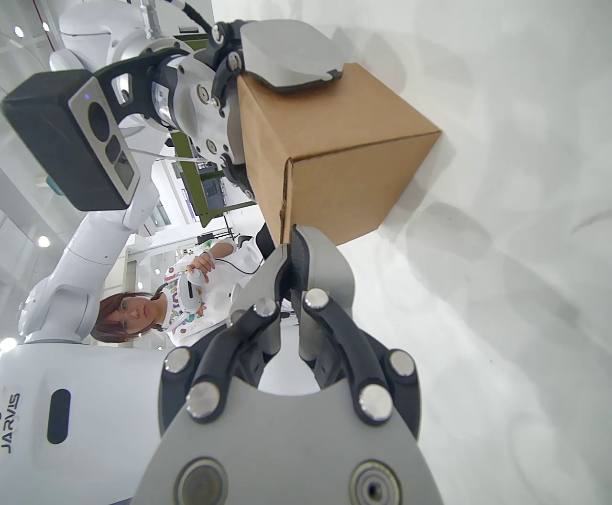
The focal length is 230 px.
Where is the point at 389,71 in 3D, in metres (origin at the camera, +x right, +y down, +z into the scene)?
(0.052, -0.096, 0.122)

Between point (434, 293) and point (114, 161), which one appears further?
point (434, 293)

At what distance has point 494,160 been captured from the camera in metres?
0.09

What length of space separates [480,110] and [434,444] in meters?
0.27

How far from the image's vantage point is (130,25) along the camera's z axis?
16.3 cm

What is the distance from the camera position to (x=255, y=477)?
0.143 feet

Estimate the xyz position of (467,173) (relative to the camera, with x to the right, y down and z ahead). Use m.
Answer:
(0.079, -0.032, 0.101)

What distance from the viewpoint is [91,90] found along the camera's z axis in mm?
99

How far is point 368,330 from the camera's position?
251 millimetres

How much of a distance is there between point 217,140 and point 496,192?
0.567 ft

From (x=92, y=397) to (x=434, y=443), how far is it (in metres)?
0.44

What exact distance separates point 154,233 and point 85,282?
6.25 m

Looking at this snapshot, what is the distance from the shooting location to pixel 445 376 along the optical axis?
155mm

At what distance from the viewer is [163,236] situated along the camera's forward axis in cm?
566.8

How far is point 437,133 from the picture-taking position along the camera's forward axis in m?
0.11

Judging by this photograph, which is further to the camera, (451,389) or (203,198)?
(203,198)

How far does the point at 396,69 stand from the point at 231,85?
9.5cm

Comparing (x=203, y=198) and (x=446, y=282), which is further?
(x=203, y=198)

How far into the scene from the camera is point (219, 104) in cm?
14.2

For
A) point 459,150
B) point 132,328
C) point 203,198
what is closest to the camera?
point 459,150

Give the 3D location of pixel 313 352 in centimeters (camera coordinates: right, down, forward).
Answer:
(0.6, 4.3, 8.7)

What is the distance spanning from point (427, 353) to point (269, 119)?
0.628 ft

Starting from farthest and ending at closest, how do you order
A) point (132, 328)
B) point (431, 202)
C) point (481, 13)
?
point (132, 328) > point (431, 202) > point (481, 13)
